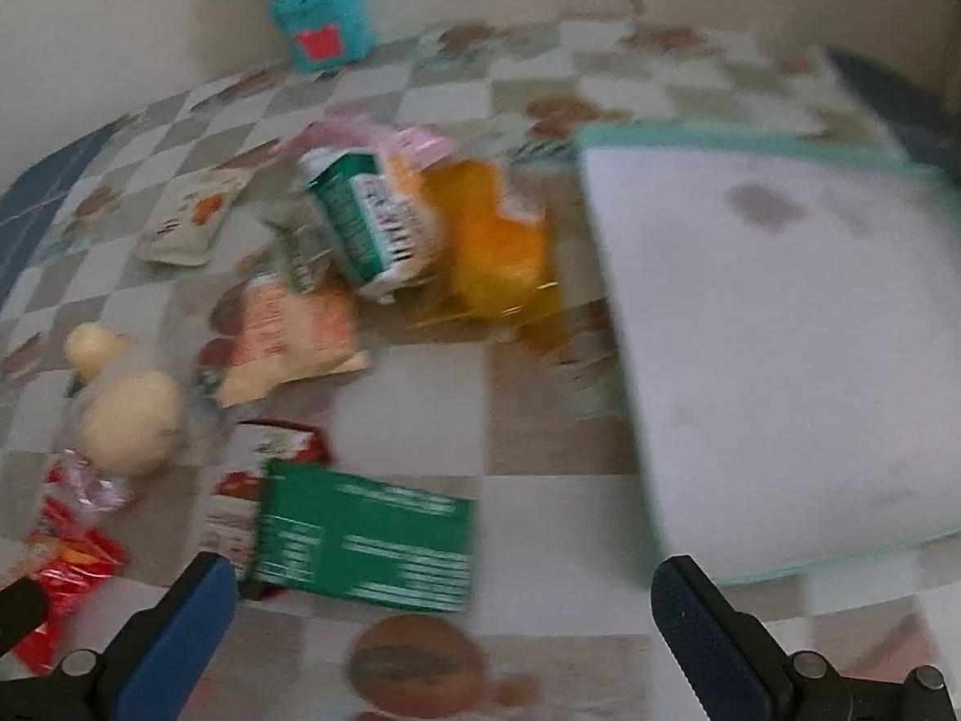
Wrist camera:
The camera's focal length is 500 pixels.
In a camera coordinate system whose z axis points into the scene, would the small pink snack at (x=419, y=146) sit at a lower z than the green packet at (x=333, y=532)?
no
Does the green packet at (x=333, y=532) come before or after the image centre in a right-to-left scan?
after
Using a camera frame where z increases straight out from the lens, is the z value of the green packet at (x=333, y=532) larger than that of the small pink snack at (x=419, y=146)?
no
